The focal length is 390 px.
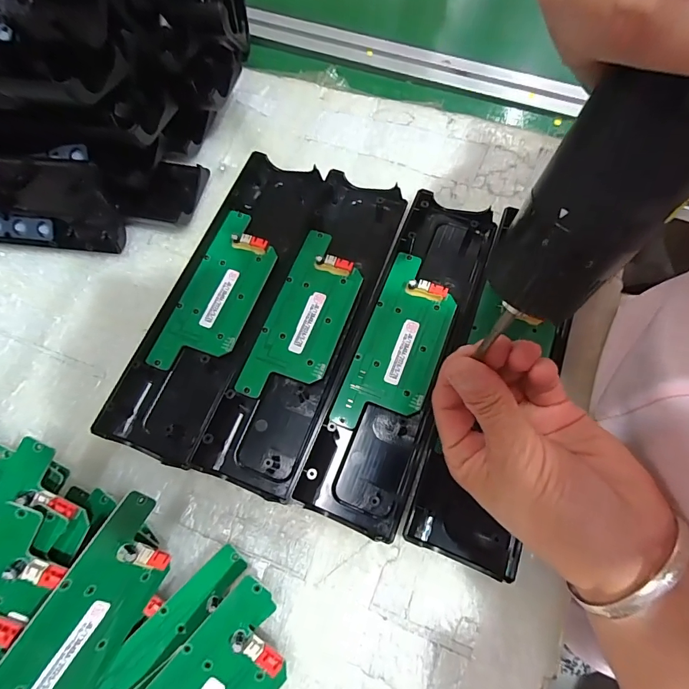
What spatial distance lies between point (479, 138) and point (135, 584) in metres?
0.41

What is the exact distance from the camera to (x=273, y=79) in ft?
1.27

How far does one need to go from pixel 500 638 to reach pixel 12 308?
411 millimetres

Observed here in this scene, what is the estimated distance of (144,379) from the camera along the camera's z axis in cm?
27.7

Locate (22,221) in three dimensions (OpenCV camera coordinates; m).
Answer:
(-0.264, -0.101, 0.324)

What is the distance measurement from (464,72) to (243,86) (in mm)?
219

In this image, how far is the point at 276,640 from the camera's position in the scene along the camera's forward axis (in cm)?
22.7

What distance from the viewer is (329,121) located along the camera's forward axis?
1.193 feet

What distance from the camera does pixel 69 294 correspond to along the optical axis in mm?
315

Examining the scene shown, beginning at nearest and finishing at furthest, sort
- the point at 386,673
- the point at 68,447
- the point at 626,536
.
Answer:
1. the point at 626,536
2. the point at 386,673
3. the point at 68,447

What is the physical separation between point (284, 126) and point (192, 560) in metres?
0.36

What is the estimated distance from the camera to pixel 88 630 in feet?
0.65

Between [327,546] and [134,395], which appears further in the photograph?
[134,395]

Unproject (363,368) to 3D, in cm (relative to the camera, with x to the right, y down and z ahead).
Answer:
(1.3, 1.7, 27.2)

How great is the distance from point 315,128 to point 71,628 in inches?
15.46

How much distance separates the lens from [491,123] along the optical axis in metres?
0.36

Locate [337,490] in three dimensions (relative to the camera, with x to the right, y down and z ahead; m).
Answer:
(-0.005, 0.094, 0.253)

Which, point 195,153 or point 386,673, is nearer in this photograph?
point 386,673

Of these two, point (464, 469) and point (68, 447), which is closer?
point (464, 469)

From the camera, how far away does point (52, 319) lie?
0.31 meters

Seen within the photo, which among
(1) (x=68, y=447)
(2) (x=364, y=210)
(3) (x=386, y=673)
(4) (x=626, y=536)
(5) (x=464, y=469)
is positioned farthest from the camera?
(2) (x=364, y=210)

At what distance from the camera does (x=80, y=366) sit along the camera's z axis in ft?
0.96

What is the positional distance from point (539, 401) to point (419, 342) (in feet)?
0.33
